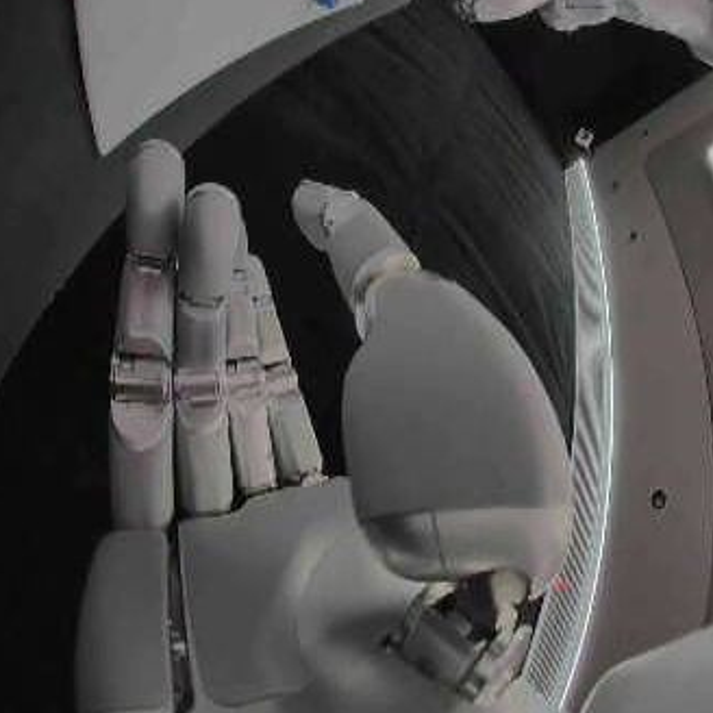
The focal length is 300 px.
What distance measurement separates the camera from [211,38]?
0.437 feet

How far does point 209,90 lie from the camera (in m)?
0.196

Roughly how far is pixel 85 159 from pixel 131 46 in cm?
7.1

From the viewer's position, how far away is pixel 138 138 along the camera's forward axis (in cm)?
15.2

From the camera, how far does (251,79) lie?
239 mm

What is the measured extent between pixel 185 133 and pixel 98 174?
0.316 ft

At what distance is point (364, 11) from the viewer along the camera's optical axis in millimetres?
337

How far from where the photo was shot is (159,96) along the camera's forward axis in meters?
0.131

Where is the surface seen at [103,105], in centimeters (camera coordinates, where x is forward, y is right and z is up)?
(9.3, -13.5, 10.4)

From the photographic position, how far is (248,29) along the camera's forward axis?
0.160m

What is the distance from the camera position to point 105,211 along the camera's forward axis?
0.532 ft

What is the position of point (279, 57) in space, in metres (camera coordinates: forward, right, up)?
(0.255, -0.085, 0.274)

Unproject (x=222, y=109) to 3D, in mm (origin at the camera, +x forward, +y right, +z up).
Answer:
(229, -133, 197)

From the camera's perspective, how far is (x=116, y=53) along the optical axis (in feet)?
0.257
